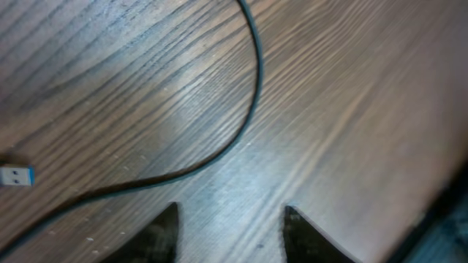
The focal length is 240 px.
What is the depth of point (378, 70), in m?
0.228
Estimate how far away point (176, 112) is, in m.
0.164
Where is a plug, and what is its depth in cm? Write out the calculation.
Location: (17, 175)
Edges: (17, 165), (17, 185)
Size in pixels = 185 - 165 = 20 px
Actual size: about 1.2 cm
Depth = focal length * actual size / size in pixels = 240 * 1.2 / 20 = 14.4 cm
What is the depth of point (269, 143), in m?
0.197
